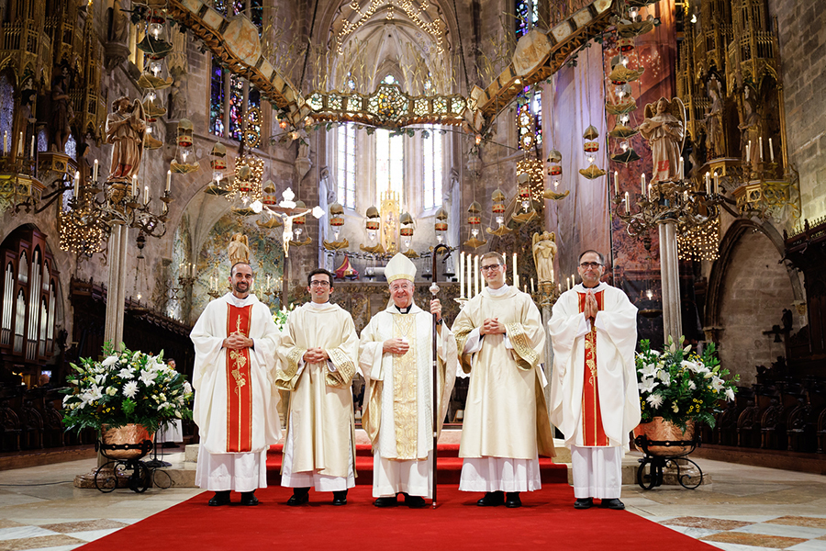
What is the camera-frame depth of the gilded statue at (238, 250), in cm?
910.9
